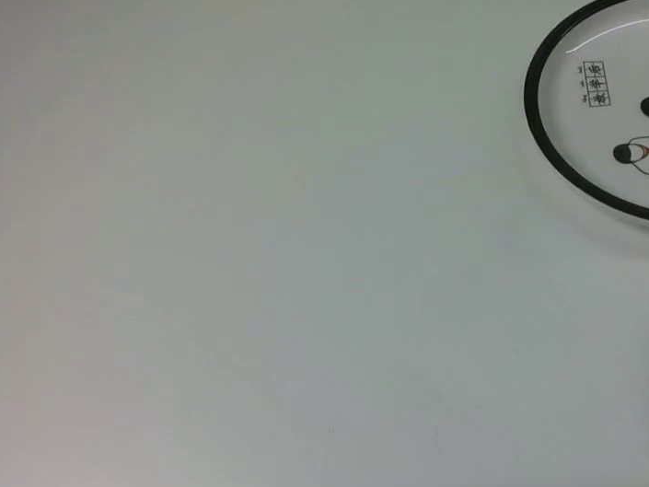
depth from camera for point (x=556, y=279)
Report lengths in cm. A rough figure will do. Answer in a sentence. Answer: As far as I can tell, point (x=556, y=279) is 43 cm from the camera.
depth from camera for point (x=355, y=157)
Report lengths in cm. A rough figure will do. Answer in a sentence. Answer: As far as I can tell, point (x=355, y=157) is 51 cm from the camera.
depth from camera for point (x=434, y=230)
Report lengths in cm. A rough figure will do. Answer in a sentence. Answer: As far as I can tell, point (x=434, y=230) is 47 cm from the camera.
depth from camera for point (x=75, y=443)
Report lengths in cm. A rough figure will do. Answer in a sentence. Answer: As far as I can tell, point (x=75, y=443) is 44 cm from the camera.
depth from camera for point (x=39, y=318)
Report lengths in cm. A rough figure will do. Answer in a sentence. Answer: As far as I can tell, point (x=39, y=318) is 49 cm from the camera.
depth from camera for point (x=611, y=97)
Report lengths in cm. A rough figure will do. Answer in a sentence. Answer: As far as I can tell, point (x=611, y=97) is 49 cm from the camera.
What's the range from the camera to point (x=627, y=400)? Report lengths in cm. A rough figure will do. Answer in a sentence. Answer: The camera sees point (x=627, y=400) at a depth of 39 cm.
